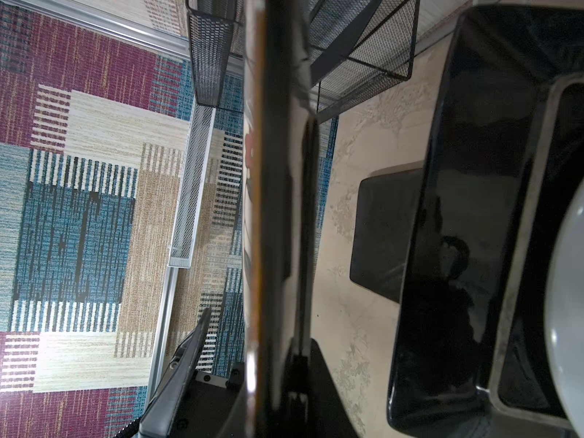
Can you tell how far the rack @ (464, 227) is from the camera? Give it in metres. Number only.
0.119

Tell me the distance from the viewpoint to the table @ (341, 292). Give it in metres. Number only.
0.580

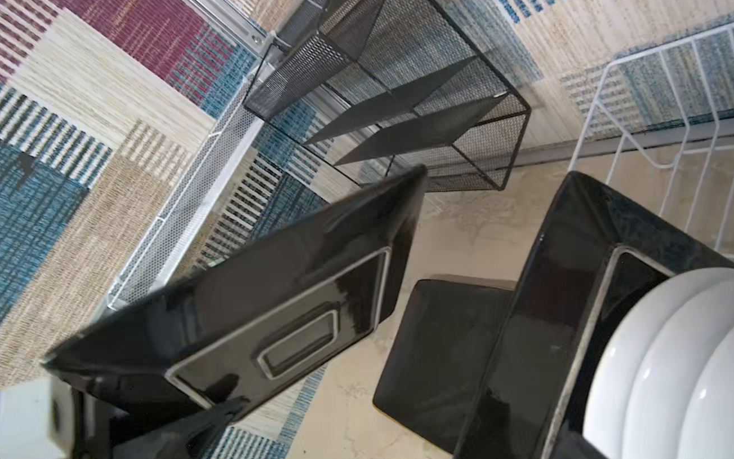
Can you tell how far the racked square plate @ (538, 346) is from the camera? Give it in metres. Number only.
0.216

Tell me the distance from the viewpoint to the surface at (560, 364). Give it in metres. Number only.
0.211

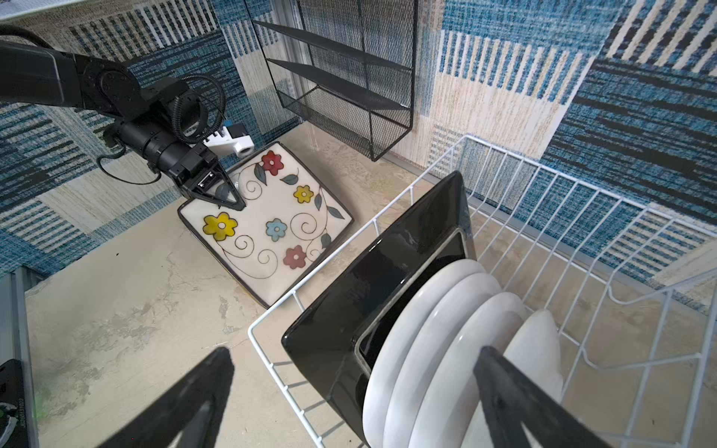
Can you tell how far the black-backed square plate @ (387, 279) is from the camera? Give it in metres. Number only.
0.200

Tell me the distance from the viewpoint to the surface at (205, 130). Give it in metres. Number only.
0.412

